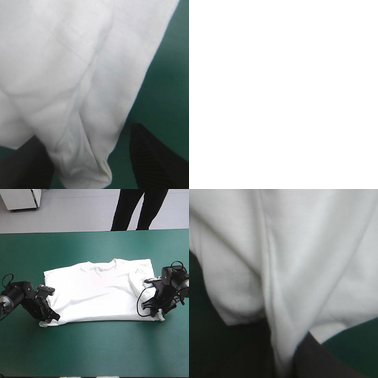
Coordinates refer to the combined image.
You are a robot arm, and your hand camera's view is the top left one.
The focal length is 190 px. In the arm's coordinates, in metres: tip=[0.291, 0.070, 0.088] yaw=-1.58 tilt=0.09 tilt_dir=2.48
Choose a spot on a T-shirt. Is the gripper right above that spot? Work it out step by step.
T-shirt: at (85, 165)
Going straight down, the gripper lands at: (94, 133)
Error right in the picture ≈ -0.005 m
Error up in the picture ≈ -0.019 m
Picture right, in the arm's axes = (cos(yaw), sin(yaw)) = (cos(-1.58), sin(-1.58)) = (-0.009, -1.000)
Picture up, in the arm's axes = (-sin(yaw), cos(yaw)) = (1.000, -0.009)
Move = error right · picture right + error up · picture up = -0.005 · (-0.009, -1.000) + (-0.019) · (1.000, -0.009) = (-0.019, 0.005) m
Target = tip + move = (0.291, 0.070) + (-0.019, 0.005) = (0.272, 0.075) m
Length of the move = √((-0.019)² + 0.005²) = 0.01965 m
Lined up (within 0.02 m)? 0.01965 < 0.02, so yes
